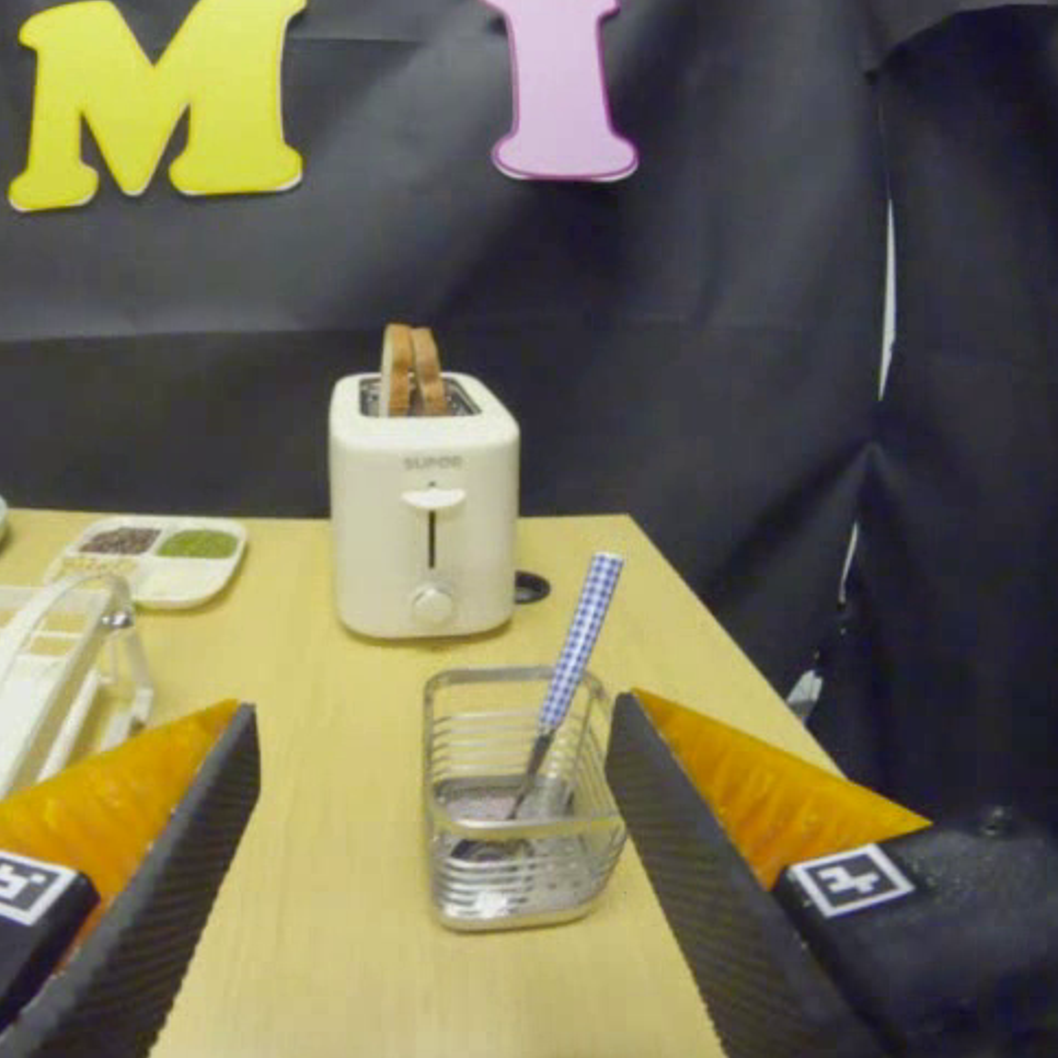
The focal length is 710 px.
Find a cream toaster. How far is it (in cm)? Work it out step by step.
Location: (430, 465)
Opposite edges: (329, 504), (518, 504)
Size in the image = 518 - 329 = 189 px
Real size ~ 12.2 cm
Distance = focal length * real size / size in the image = 710 * 12.2 / 189 = 45.8 cm
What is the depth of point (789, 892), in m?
0.063
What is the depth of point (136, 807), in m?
0.094
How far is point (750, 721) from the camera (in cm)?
36.7
